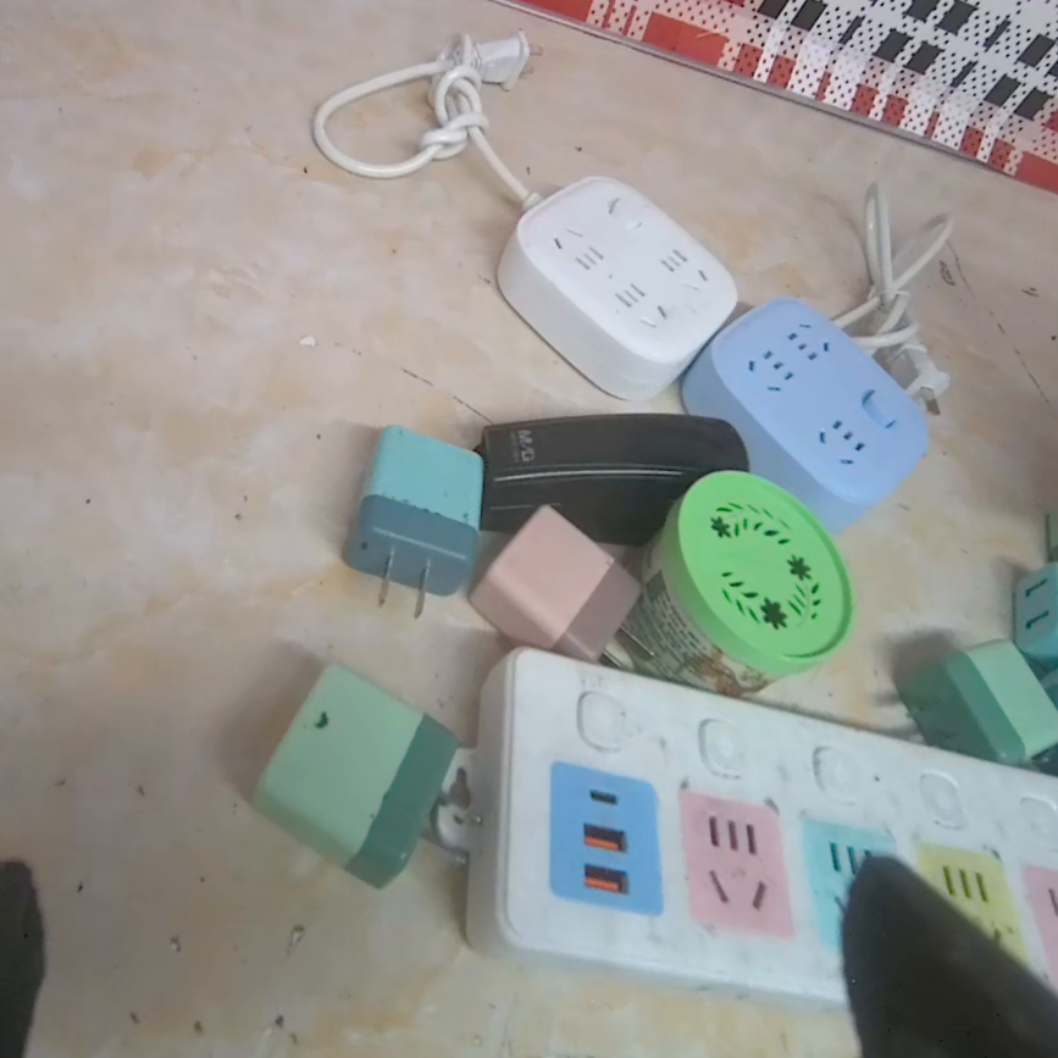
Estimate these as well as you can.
### Adding atmospheric haze in post, where far objects fade toward gray, which of the white socket block at pixel (607, 275) or the white power strip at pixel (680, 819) would fade more toward gray?
The white socket block

### If each object's y is its pixel distance from the top edge of the image, which is farther from zero, the white power strip or the white socket block at pixel (607, 275)?
The white power strip

### If a lamp at the camera lit two equally pale objects, which would get more light, the white socket block at pixel (607, 275) or the white power strip?
The white power strip

